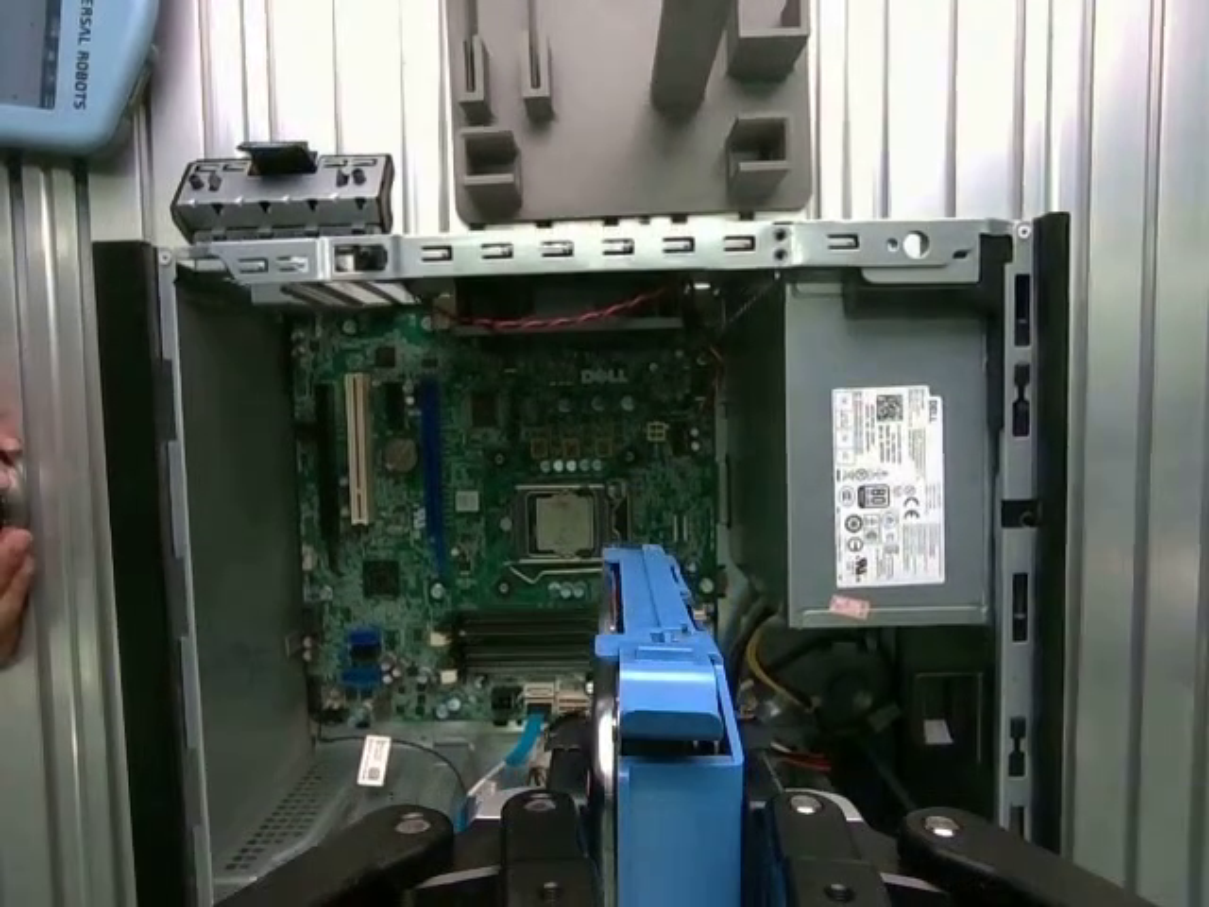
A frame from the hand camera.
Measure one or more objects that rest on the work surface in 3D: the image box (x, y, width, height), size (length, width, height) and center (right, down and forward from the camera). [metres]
- black plastic bracket: [459, 127, 64, 90], [0.037, 0.029, 0.043], [-0.061, -0.156, 0.420] m
- black plastic bracket: [725, 115, 65, 89], [0.034, 0.029, 0.044], [0.084, -0.162, 0.417] m
- black plastic bracket: [455, 34, 38, 91], [0.041, 0.018, 0.030], [-0.073, -0.209, 0.425] m

